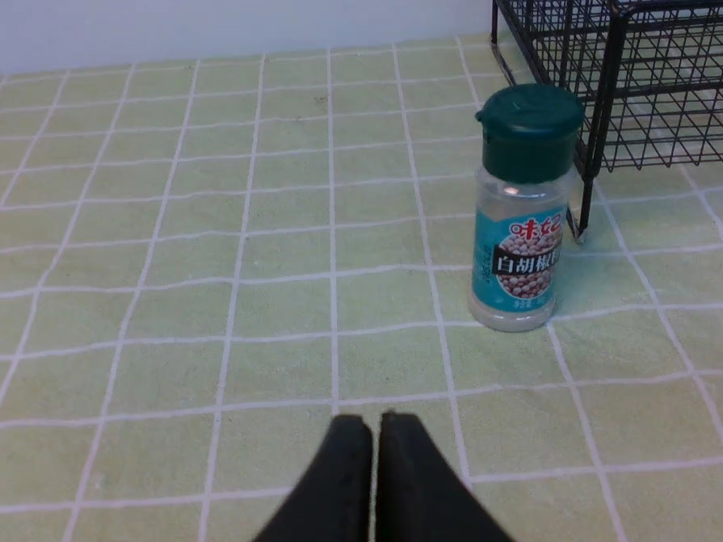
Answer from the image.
[request] Let me know whether the point at <600, 200> is farther from the camera than 10 inches.
[reply] Yes.
[request] Let me know whether the point at <655, 329> is farther from the camera than 30 inches.
[reply] No.
[request] Let me know whether the point at <56, 283> is farther from the camera than 8 inches.
[reply] Yes.
[request] Let me know whether the point at <267, 12> is farther from the camera than 50 inches.
[reply] No.
[request] Let me know whether the point at <386, 188> is farther from the camera than 10 inches.
[reply] Yes.
[request] Let me know whether the point at <321, 48> is farther from the camera than 30 inches.
[reply] No.
